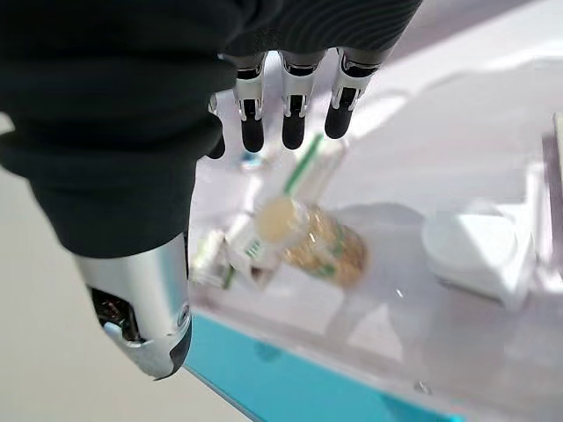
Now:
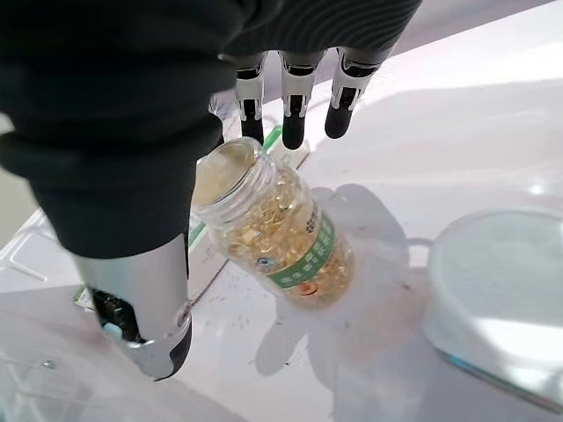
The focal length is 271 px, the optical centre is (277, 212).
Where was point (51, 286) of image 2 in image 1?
hidden
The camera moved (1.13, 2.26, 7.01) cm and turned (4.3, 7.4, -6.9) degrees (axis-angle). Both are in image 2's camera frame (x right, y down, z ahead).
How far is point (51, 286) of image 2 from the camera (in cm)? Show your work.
In image 1: hidden, so can't triangulate
Estimated depth ≈ 22.8 cm
